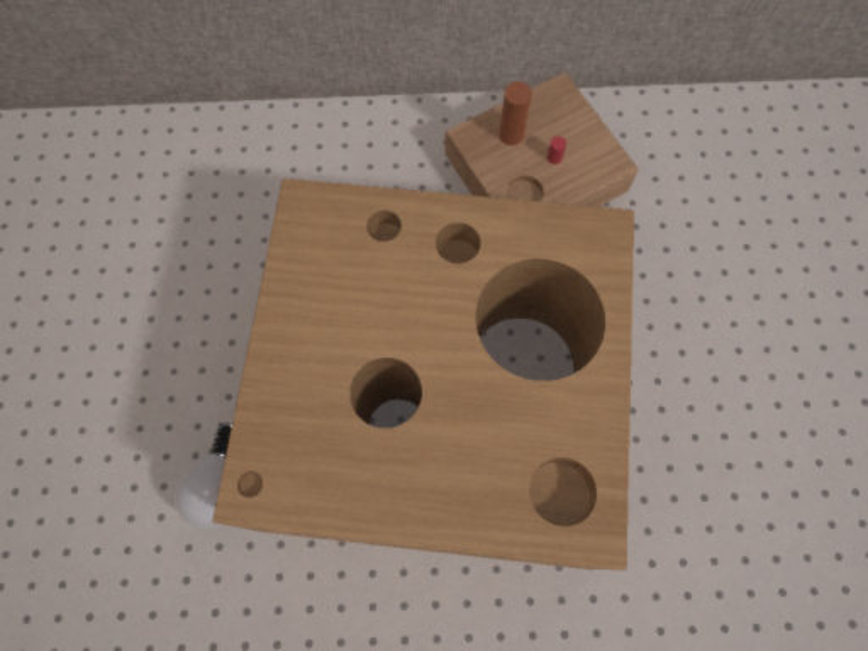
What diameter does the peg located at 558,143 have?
0.8 cm
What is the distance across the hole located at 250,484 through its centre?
0.9 cm
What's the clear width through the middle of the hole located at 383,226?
1.4 cm
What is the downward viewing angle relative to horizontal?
71 degrees
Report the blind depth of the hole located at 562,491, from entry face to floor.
1.3 cm
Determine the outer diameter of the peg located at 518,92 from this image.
1.3 cm
